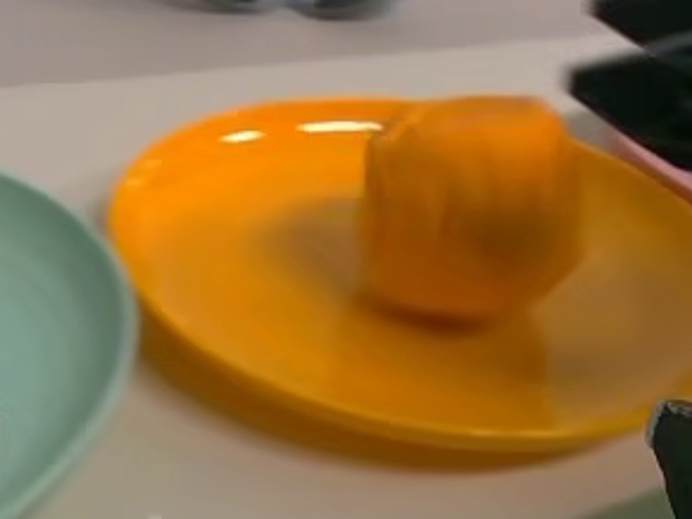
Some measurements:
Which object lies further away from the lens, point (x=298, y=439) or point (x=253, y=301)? Point (x=253, y=301).
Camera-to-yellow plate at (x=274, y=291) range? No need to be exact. Approx. 28 cm.
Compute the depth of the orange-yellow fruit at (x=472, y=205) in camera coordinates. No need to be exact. Approx. 25 cm.
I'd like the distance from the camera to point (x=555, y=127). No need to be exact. Approx. 27 cm.
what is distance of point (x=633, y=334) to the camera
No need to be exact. Approx. 28 cm.
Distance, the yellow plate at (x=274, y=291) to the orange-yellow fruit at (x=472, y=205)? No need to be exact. Approx. 7 cm.
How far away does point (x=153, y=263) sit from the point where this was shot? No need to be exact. Approx. 28 cm.
